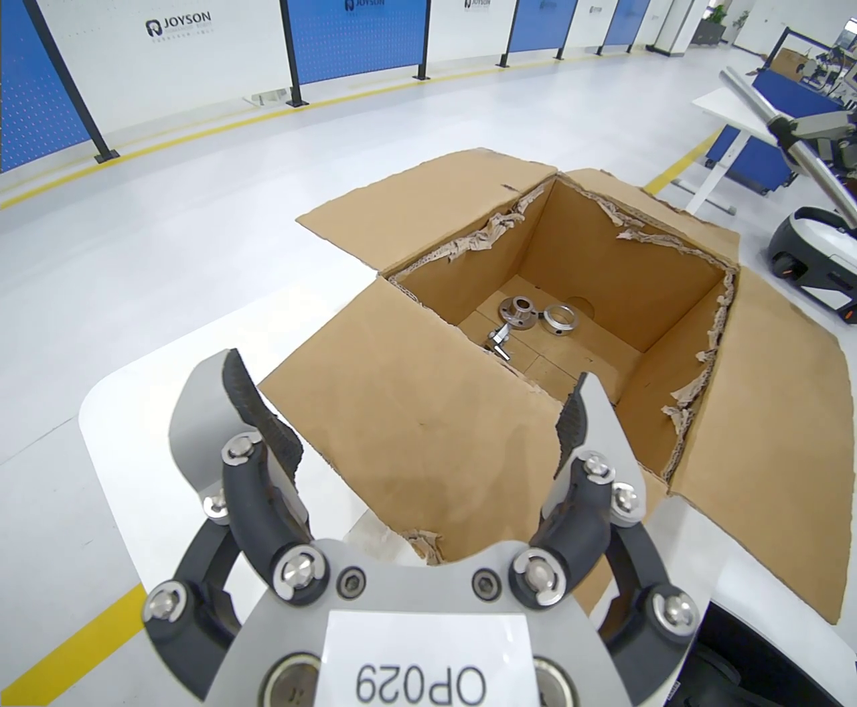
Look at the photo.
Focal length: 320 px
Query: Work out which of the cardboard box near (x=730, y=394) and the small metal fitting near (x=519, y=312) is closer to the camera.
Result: The cardboard box is closer to the camera.
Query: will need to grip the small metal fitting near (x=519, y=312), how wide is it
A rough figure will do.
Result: That'd be about 5 centimetres.
